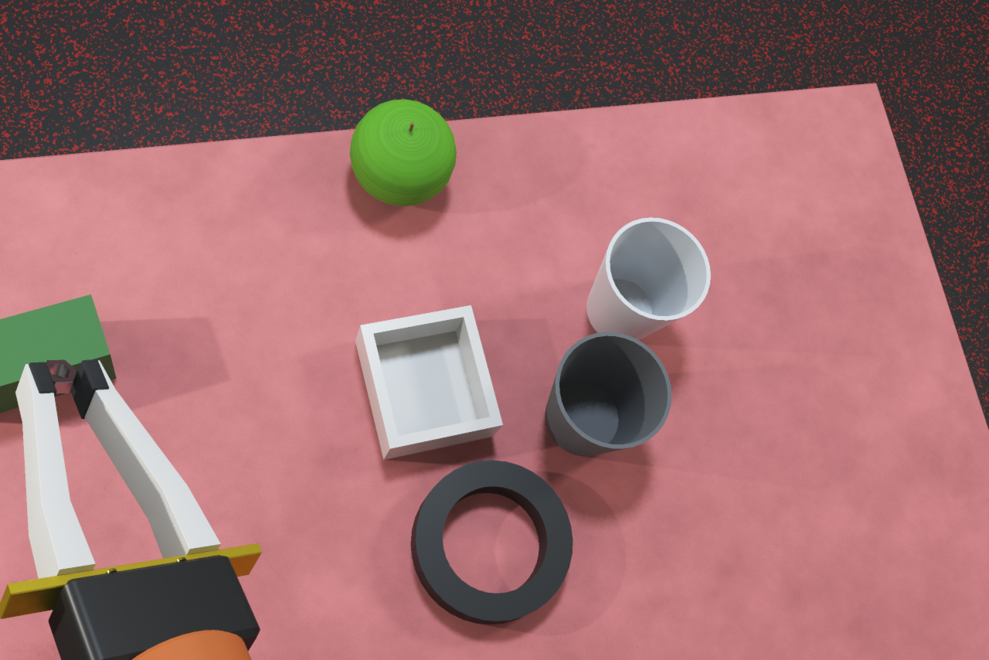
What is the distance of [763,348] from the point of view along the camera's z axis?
1011 mm

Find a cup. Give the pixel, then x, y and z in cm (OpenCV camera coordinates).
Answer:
[648,279], at (12.2, -4.0, 98.7)

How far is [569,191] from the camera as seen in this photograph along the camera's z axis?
1.02 meters

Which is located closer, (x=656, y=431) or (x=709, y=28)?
(x=656, y=431)

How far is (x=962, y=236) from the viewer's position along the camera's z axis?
194.6 cm

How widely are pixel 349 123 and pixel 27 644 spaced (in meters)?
1.09

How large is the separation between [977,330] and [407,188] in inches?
49.46

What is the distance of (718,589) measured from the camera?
938mm

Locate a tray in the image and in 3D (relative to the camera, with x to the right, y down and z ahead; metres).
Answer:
(427,382), at (-0.050, 0.039, 0.939)

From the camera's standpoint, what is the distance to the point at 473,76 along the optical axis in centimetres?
185.4

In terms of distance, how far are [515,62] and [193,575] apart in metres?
1.41

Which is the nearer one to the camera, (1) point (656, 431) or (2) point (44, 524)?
(2) point (44, 524)

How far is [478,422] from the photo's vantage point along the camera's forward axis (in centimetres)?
90.3

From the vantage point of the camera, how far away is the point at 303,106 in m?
1.78

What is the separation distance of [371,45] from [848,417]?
1068 millimetres

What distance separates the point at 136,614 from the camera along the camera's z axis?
549 millimetres

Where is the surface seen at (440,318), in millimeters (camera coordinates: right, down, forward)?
(-40, -9, 922)

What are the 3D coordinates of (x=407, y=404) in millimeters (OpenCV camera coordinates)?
(-65, 55, 930)
